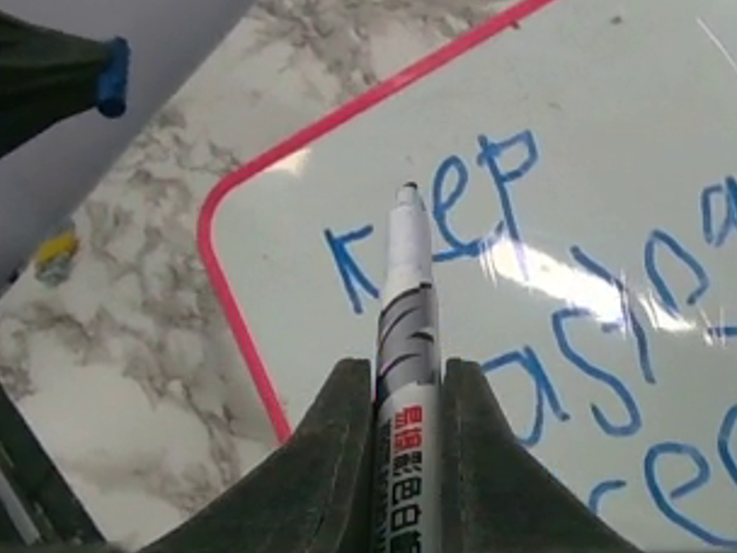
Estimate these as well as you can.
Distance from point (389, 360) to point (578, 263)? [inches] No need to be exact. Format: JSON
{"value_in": 8}

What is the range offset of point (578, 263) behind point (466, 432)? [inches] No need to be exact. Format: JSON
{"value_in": 9}

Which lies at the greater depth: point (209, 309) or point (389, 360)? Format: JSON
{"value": "point (209, 309)"}

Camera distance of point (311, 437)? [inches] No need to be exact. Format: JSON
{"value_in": 4}

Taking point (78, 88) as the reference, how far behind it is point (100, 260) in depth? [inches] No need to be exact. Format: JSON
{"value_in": 13}

